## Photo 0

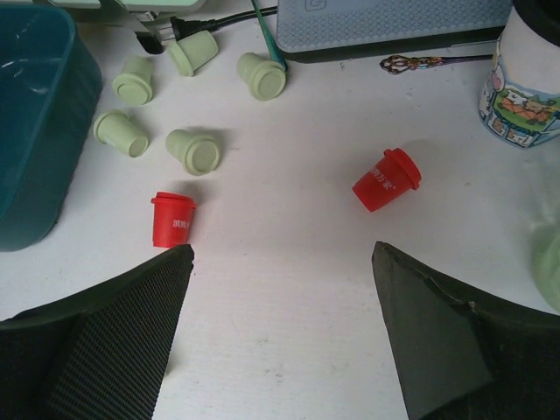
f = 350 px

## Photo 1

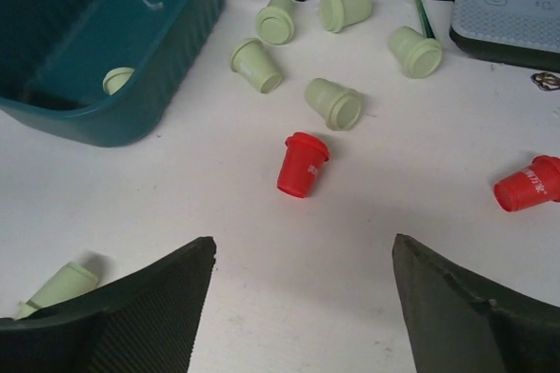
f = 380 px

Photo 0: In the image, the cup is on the right.
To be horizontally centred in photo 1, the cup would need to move left.
